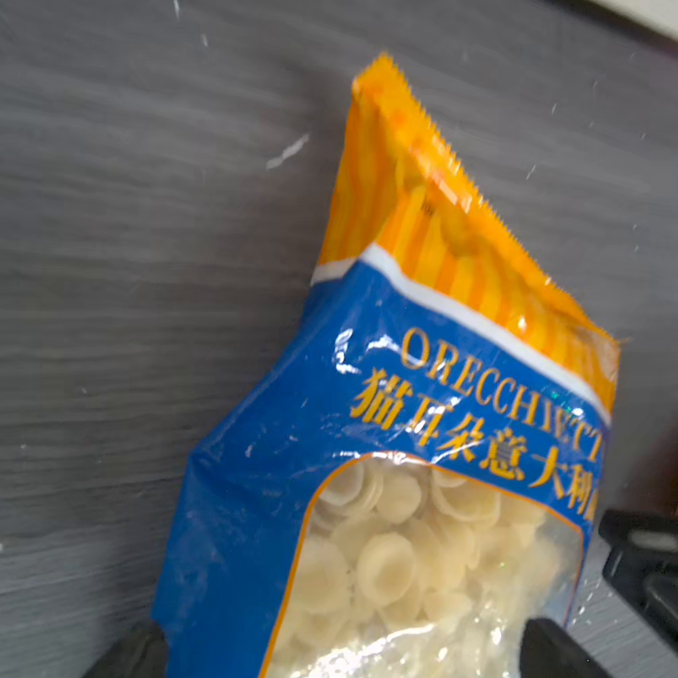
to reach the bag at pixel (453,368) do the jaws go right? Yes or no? yes
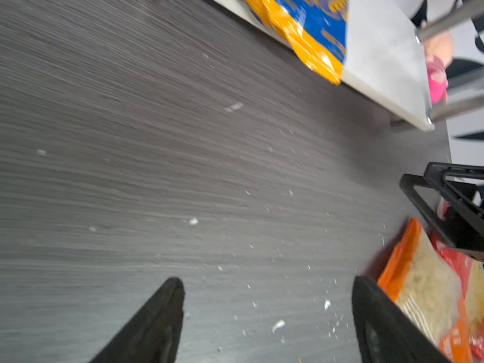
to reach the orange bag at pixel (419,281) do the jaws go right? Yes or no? yes
